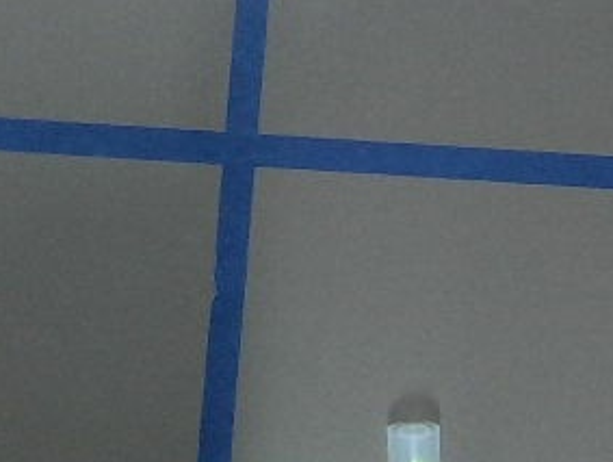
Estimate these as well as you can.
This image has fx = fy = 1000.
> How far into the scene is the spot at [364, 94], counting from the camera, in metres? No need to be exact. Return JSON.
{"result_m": 0.29}
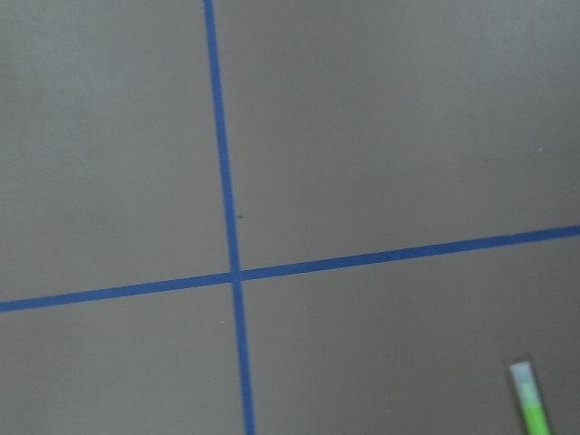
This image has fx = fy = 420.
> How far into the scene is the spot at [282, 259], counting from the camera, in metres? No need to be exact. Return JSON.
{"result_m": 0.41}
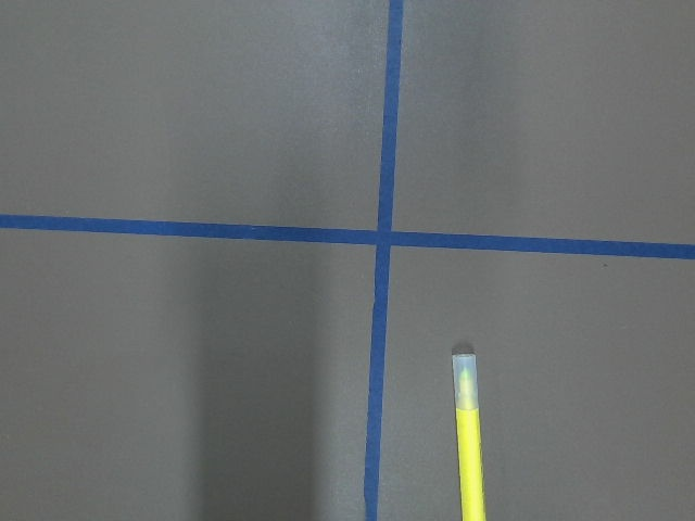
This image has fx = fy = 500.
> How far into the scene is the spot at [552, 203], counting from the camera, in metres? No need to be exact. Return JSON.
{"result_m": 0.35}
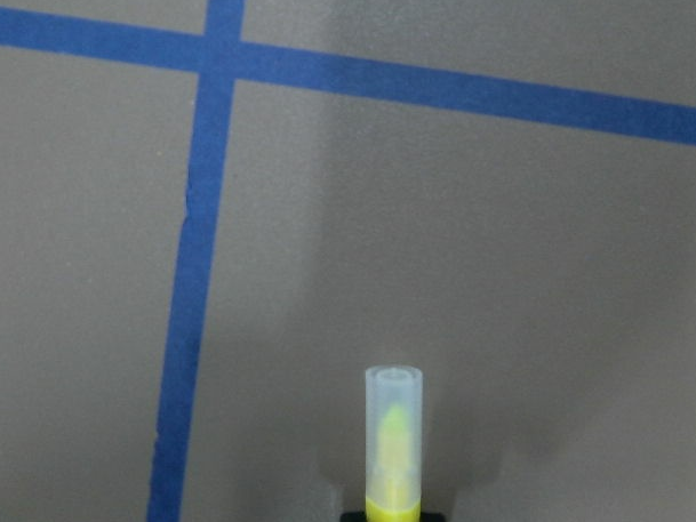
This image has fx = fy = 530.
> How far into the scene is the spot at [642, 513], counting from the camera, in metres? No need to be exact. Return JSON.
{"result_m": 0.16}
